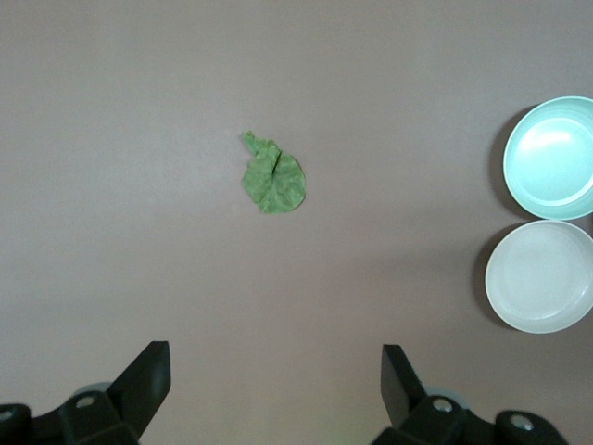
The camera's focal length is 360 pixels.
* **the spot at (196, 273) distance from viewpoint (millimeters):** 645
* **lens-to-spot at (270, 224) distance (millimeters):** 630
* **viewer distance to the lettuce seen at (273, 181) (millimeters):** 617
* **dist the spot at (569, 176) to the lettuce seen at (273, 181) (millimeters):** 499
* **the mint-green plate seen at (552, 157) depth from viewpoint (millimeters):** 596
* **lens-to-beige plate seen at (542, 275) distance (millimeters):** 622
